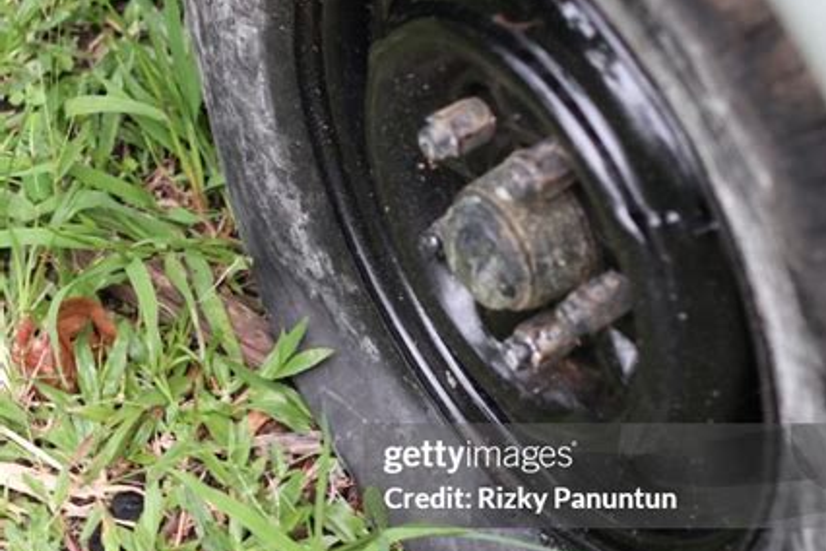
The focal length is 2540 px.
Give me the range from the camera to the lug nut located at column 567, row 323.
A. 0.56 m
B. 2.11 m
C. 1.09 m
C.

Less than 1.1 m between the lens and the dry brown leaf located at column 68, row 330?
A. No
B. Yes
A.

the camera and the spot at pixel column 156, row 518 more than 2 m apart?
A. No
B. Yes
A.

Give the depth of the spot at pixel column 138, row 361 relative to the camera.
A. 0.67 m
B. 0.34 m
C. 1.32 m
C.

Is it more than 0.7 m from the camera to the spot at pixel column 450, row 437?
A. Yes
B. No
A.

